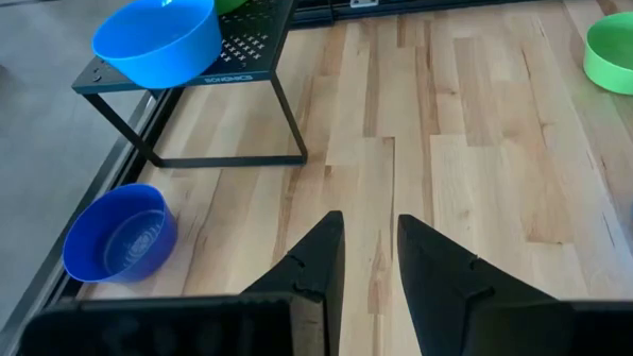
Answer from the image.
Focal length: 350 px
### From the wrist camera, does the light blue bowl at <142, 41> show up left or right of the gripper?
left

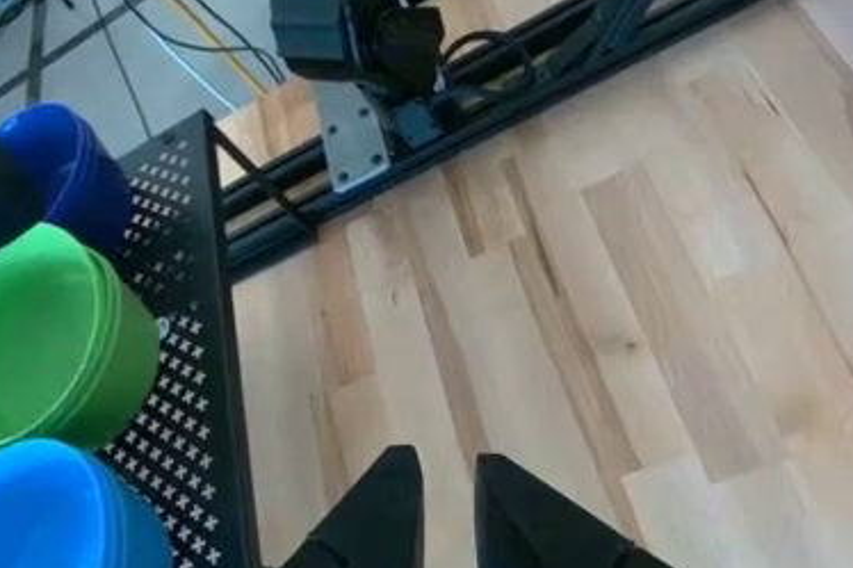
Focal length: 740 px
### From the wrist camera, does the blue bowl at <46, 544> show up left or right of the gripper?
left

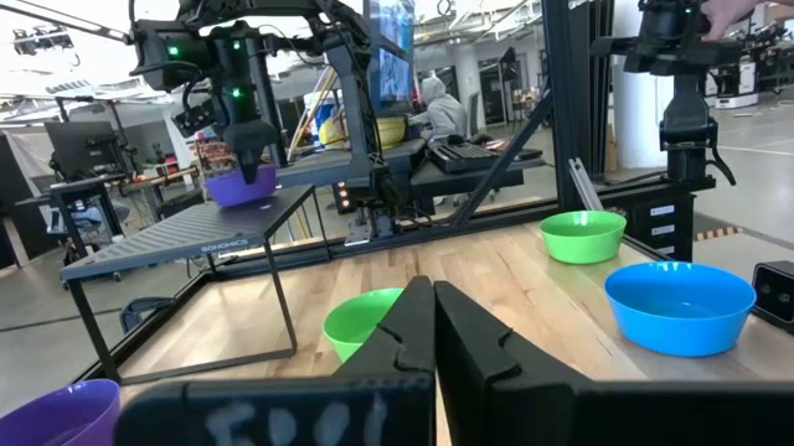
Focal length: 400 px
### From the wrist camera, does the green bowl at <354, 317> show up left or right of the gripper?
left

